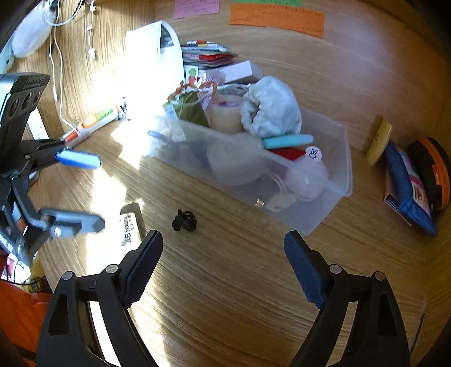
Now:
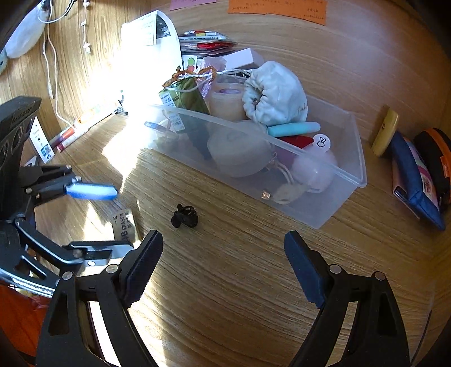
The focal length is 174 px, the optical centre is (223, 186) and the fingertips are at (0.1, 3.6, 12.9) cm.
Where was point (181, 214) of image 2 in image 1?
[181, 218]
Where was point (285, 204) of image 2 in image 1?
[278, 211]
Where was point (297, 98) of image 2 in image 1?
[292, 112]
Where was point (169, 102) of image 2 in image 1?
[172, 114]
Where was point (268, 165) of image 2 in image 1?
[263, 175]
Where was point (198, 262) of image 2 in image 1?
[196, 263]
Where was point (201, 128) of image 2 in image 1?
[201, 139]
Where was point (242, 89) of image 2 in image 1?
[240, 102]
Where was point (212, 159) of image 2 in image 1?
[210, 169]
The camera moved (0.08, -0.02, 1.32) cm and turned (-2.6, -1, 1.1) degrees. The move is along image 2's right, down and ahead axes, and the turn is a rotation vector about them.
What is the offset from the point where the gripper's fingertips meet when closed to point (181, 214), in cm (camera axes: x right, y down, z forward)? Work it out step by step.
Match in image 1: (181, 218)
Lens distortion: small
Without the rotation = (181, 218) rotated by (2.6, 1, -1.1) degrees = (185, 211)
Parallax in x = 185 - 181 = 4 px, too small to triangulate
Depth by eye ~ 14.3 cm
Right of the camera = (x - centre x) * depth / focal length = (181 - 223) * 14.3 / 174 = -3.5 cm
Down from the camera = (y - centre y) * depth / focal length = (214 - 186) * 14.3 / 174 = 2.3 cm
Offset = (right, down, depth) - fingertips = (-3.5, 2.3, 14.3) - (0.1, 3.6, 12.9) = (-3.6, -1.3, 1.4) cm
Would the fingertips close on that exact spot? no
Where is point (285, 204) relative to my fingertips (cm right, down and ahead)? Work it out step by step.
Match in image 1: (278, 211)
Lens distortion: small
Without the rotation = (278, 211) rotated by (2.6, 1, -1.1) degrees = (281, 202)
Parallax in x = 281 - 285 = -4 px, too small to triangulate
Depth by eye ~ 15.2 cm
Right of the camera ~ 5.7 cm
Down from the camera ~ 1.6 cm
Offset = (right, down, depth) - fingertips = (5.7, 1.6, 15.2) - (0.1, 3.6, 12.9) = (5.6, -2.0, 2.3) cm
Would the fingertips close on that exact spot? no
